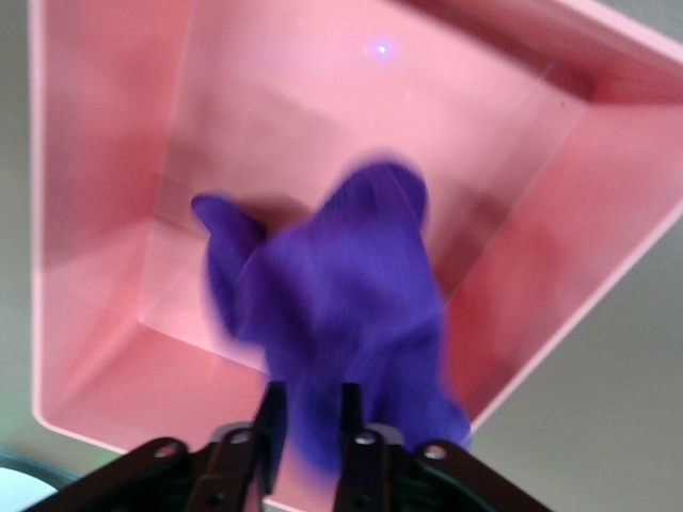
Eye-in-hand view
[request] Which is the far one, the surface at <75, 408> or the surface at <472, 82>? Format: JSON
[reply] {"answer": "surface at <75, 408>"}
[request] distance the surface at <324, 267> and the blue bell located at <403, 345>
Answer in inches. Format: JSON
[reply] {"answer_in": null}
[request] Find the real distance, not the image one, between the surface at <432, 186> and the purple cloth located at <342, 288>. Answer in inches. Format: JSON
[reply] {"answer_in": 4.5}
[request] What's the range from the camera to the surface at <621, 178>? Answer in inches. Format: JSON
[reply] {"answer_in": 7.1}
